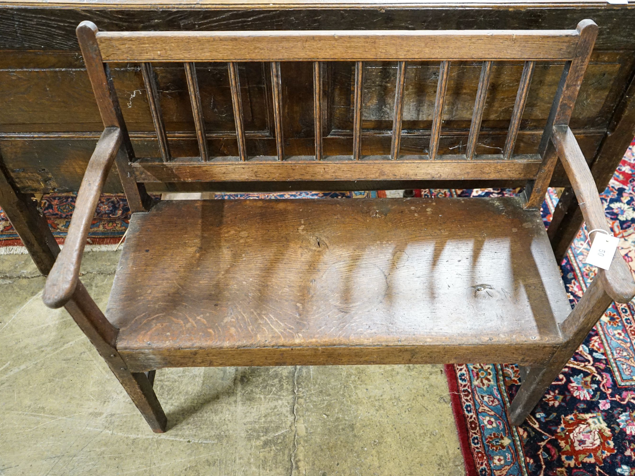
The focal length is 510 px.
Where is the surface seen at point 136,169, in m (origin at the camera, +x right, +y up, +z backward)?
(-0.54, 0.21, -1.54)

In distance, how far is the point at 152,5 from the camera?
4.70 ft

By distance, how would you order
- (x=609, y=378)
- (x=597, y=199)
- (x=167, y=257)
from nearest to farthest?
(x=597, y=199)
(x=167, y=257)
(x=609, y=378)

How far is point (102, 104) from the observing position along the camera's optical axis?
1.40m

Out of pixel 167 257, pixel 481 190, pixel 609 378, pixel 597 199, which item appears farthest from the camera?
pixel 481 190

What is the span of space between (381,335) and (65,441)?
1.19 metres

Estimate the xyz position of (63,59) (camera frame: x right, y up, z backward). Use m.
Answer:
(-0.76, 0.54, -1.54)

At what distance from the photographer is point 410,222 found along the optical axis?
1.63 m

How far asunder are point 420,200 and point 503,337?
1.81 feet

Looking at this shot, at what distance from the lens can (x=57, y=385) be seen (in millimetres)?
1903

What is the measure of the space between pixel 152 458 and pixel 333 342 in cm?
83

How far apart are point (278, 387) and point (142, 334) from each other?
0.68 metres

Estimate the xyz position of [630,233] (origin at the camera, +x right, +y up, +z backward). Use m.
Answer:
(1.47, 0.02, -2.35)

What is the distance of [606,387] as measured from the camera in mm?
1846

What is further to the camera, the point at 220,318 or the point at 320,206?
the point at 320,206

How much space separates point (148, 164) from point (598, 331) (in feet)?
5.89

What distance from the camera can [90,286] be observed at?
220 cm

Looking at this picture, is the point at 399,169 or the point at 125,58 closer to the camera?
the point at 125,58

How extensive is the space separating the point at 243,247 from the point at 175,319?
1.00ft

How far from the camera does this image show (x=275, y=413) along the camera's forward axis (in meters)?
1.81

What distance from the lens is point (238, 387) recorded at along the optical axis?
188 cm

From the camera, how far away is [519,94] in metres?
1.43

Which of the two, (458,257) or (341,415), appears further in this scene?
(341,415)
